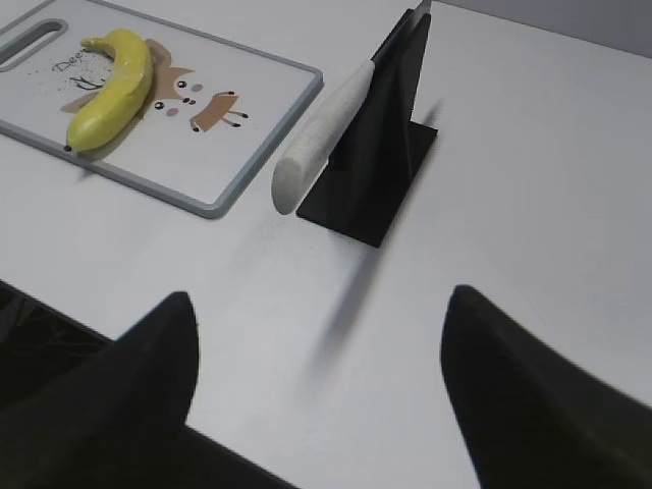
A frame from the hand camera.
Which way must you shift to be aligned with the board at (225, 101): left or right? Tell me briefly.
Left, I think.
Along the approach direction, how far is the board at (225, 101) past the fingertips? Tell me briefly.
410 mm forward.
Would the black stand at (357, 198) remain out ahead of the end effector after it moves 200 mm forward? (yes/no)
Yes
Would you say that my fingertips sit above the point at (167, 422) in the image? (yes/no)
Yes.
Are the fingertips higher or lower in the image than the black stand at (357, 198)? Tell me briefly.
The fingertips are lower in the image.
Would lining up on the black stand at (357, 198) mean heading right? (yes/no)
Yes
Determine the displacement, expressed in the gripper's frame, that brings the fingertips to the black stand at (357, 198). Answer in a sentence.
Go 32 mm right, 73 mm down and 276 mm forward.
